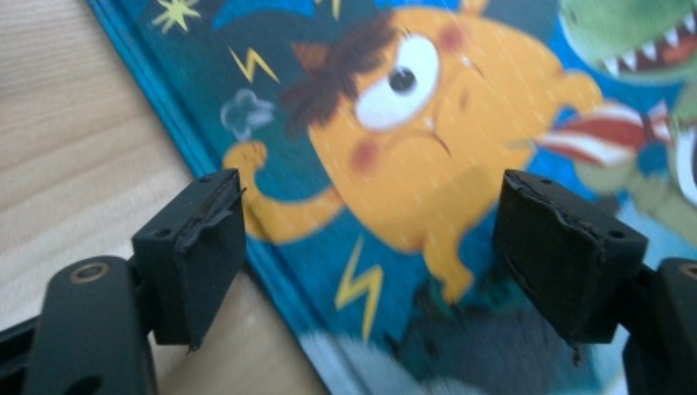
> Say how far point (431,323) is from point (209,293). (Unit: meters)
0.058
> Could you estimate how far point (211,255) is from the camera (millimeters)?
77
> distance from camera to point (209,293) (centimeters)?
7.6
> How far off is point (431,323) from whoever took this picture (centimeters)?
9.7
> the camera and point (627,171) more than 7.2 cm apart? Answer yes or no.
yes
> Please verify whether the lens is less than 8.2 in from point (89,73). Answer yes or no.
yes
